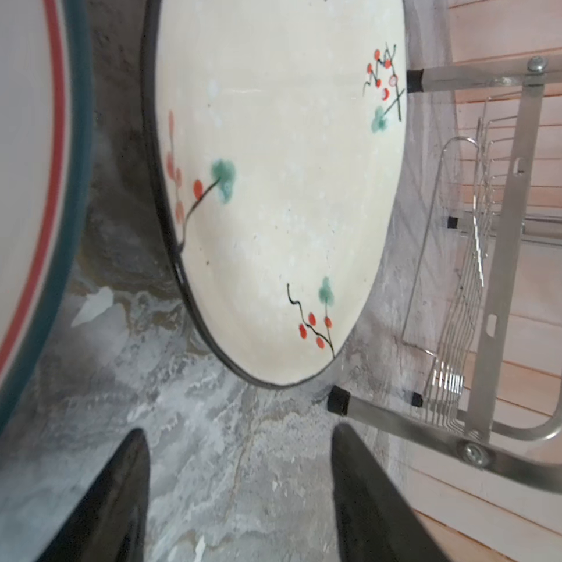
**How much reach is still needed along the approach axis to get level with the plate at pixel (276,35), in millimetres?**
90

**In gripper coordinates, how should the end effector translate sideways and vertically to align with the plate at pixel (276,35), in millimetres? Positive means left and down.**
(-15, -81)

